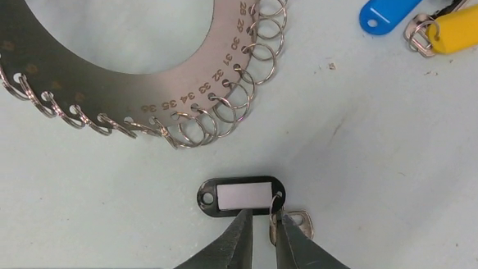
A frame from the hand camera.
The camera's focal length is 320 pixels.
left or right of the jaws: the blue key seen at column 392, row 3

right

left or right of the jaws: the black-rimmed tag key seen at column 223, row 198

left

left or right of the jaws: the yellow key seen at column 457, row 31

right

In the approach direction, what's the distance between the fingertips and the blue key seen at column 392, row 3? Round it.

approx. 0.11 m

